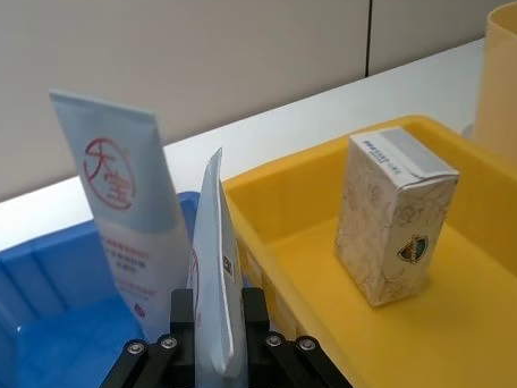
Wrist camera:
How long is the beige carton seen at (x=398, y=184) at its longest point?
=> Along its longest axis, the beige carton seen at (x=398, y=184) measures 10.9 cm.
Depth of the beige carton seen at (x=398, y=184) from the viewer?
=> From the viewpoint of this photo, the beige carton seen at (x=398, y=184) is 22.3 cm away.
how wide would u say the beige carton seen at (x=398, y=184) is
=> The beige carton seen at (x=398, y=184) is approximately 6.4 cm in width.
